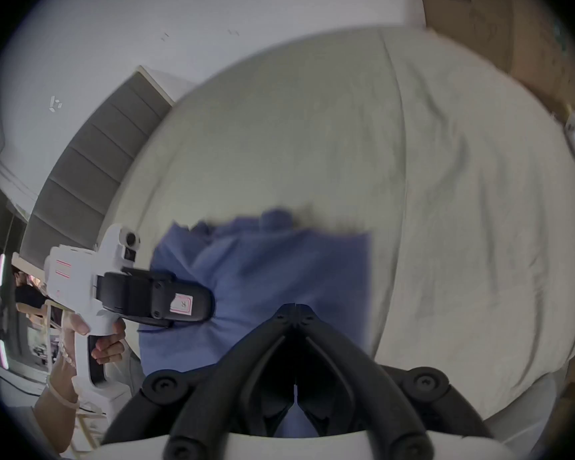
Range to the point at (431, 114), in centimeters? That's 17.6 cm.
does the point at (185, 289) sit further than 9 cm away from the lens Yes
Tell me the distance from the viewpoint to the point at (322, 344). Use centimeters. It's roughly 6.5 cm from the lens.
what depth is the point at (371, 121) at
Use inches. Approximately 8.2 in.
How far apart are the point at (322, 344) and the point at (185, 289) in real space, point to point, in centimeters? Around 14.7 cm.
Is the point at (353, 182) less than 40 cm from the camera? Yes
